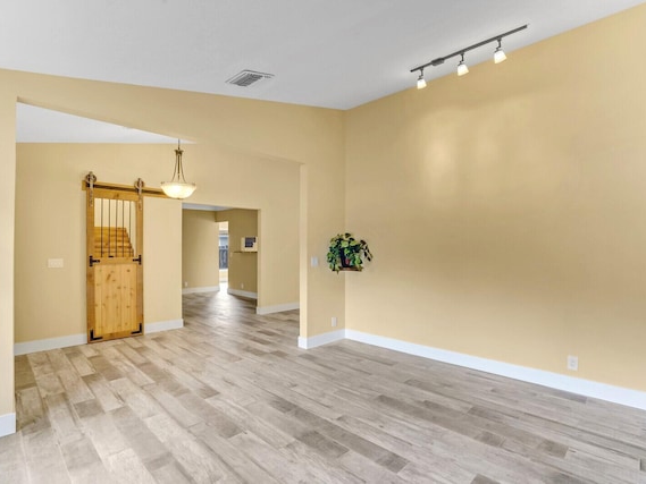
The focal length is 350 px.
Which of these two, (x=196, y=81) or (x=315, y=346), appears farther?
(x=315, y=346)

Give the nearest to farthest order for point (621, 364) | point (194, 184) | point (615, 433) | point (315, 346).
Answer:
point (615, 433)
point (621, 364)
point (315, 346)
point (194, 184)

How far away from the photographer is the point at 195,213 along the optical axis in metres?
11.1

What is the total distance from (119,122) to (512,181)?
403 cm

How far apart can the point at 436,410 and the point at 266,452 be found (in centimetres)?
154

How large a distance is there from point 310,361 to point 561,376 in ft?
8.89

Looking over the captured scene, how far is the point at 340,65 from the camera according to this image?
3.62m

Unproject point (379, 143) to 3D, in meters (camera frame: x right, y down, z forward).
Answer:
(0.81, -1.42, 5.08)

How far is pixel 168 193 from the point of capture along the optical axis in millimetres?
5680

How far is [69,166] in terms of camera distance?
5.16 metres

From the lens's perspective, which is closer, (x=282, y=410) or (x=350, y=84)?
(x=282, y=410)

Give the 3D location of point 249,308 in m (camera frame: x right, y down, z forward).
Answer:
(-1.72, 1.56, 8.28)

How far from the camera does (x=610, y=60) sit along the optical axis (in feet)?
10.7

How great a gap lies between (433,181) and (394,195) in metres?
0.59

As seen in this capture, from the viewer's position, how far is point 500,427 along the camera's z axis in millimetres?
2836

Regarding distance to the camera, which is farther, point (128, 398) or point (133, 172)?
point (133, 172)

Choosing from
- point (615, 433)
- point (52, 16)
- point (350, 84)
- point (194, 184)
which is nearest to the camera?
point (52, 16)

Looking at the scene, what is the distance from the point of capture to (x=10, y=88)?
2761mm

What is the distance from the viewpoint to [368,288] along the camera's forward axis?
17.2 ft

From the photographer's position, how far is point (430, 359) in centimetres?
448

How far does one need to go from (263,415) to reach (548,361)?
2.87 meters

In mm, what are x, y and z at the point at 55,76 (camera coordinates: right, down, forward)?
(-2219, -1373, 2939)

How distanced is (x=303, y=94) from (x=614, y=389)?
447 centimetres
